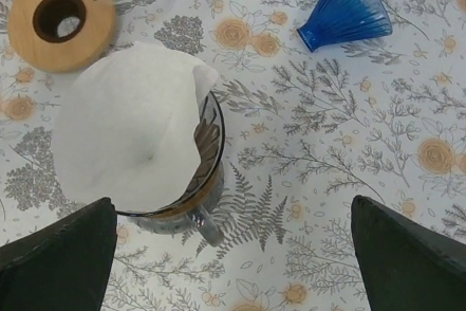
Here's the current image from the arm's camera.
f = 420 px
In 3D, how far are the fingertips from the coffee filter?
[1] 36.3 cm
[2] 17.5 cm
[2] 17.5 cm
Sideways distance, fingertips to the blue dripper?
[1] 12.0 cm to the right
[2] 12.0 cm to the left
[1] 12.0 cm to the right
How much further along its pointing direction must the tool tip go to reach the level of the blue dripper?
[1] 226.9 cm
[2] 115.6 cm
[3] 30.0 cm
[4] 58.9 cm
[3] 30.0 cm
